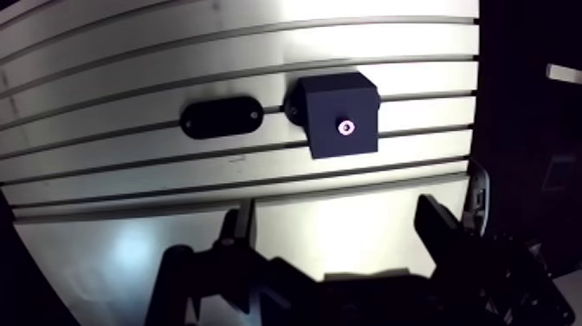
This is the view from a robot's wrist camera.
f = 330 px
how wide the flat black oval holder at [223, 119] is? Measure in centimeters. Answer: 4.7 centimeters
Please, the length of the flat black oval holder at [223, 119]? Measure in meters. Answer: 0.107 meters
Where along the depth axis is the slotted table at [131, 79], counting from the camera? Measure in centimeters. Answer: 37.9 centimeters
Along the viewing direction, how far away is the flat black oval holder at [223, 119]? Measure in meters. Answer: 0.391 meters
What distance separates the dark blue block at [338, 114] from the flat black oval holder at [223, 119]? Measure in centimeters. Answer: 13.9 centimeters
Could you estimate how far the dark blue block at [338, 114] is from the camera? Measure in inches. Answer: 13.2 inches
